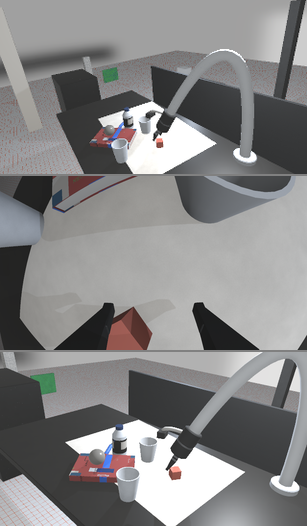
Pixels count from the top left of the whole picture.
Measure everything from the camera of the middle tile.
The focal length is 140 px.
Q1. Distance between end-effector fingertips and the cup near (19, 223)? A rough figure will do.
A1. roughly 0.17 metres

